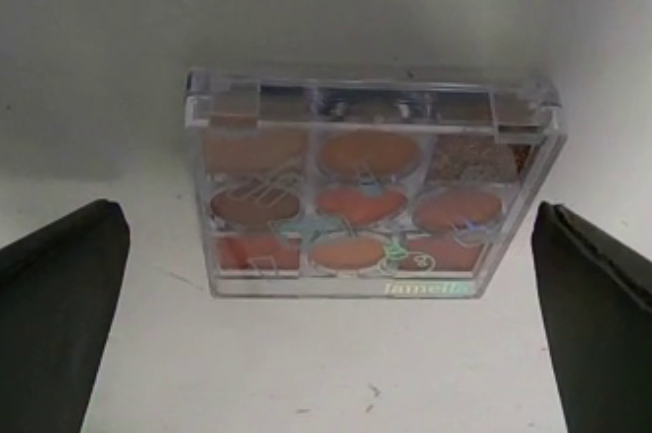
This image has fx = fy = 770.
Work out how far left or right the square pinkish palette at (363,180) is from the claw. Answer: right: 0.7 centimeters
